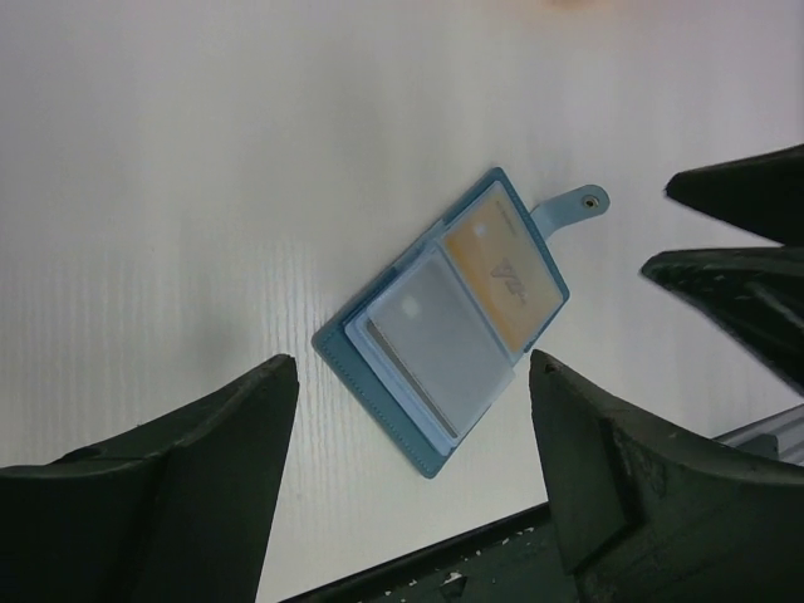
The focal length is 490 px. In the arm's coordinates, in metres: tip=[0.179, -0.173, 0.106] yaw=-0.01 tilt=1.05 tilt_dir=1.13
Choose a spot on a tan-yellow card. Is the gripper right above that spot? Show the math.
Tan-yellow card: pixel (493, 250)
Going straight down, the gripper lands at: (293, 350)
Error right in the image: about 0.119 m
Error up in the image: about 0.054 m
Image right, in the arm's axes = (cos(yaw), sin(yaw)) = (cos(-0.01), sin(-0.01)) = (1.000, -0.010)
Image up, in the arm's axes = (-sin(yaw), cos(yaw)) = (0.010, 1.000)
Move = error right * image right + error up * image up = 0.119 * (1.000, -0.010) + 0.054 * (0.010, 1.000) = (0.120, 0.053) m
Target = tip + move = (0.179, -0.173) + (0.120, 0.053) = (0.299, -0.120) m
Length of the move = sqrt(0.120^2 + 0.053^2) = 0.131 m
Lined up (within 0.02 m)? 0.131 >= 0.02, so no
